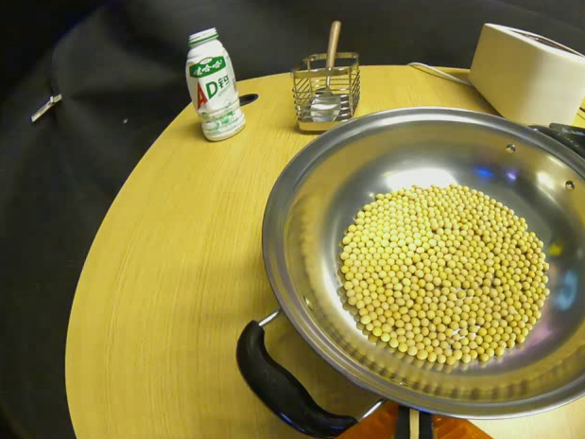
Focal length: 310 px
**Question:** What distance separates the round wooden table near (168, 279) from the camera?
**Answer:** about 0.279 m

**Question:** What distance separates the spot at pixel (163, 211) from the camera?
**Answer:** about 0.352 m

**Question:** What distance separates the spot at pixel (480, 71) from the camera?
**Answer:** about 0.415 m

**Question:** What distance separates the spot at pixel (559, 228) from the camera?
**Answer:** about 0.175 m

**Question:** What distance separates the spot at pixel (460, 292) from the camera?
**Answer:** about 0.177 m

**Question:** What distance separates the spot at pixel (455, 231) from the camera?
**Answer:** about 0.208 m

